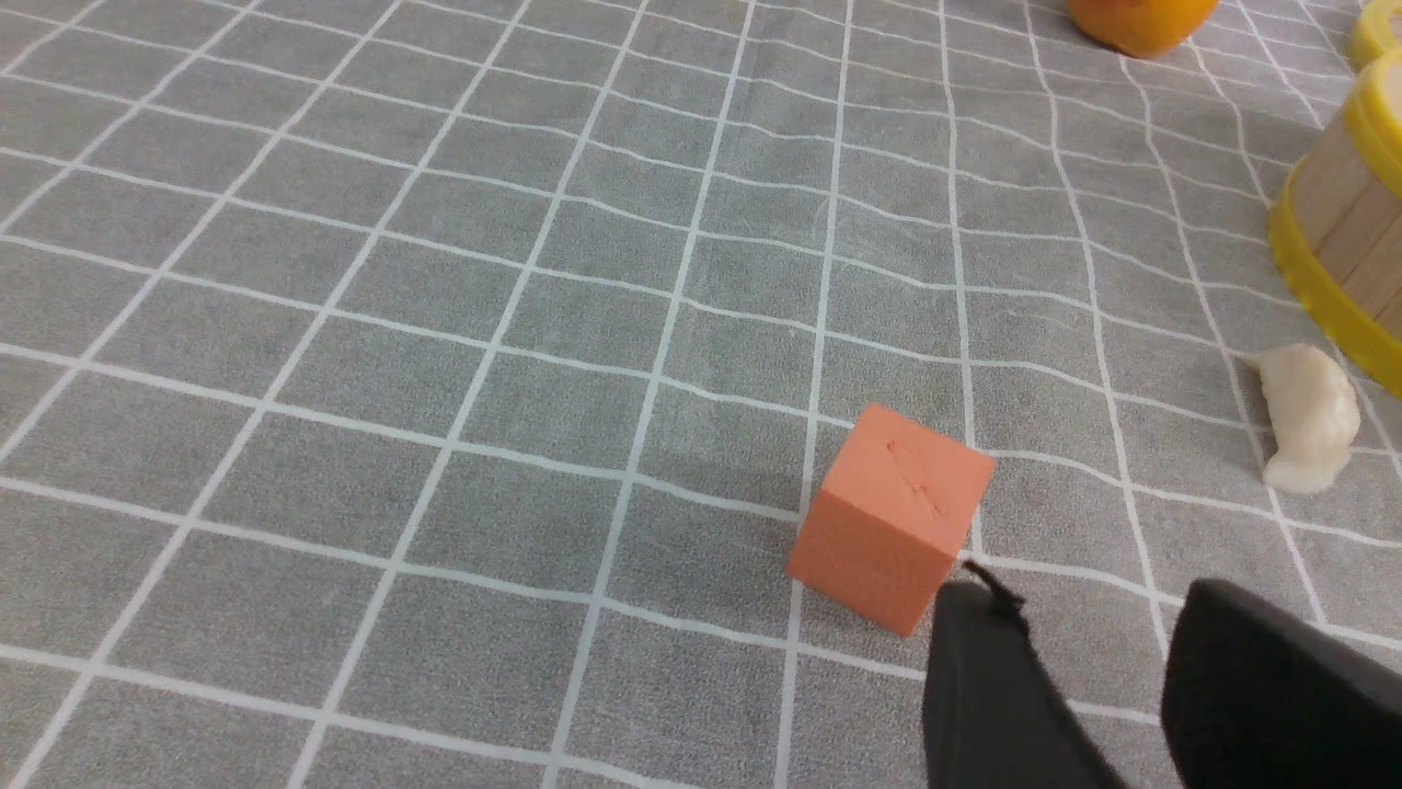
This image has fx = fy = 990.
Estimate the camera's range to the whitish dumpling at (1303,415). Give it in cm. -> Roughly 31.0 cm.
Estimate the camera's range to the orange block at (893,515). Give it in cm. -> Roughly 22.6 cm.
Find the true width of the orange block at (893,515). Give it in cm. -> Somewhere near 3.4 cm.
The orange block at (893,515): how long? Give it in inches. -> I'd guess 1.9 in.
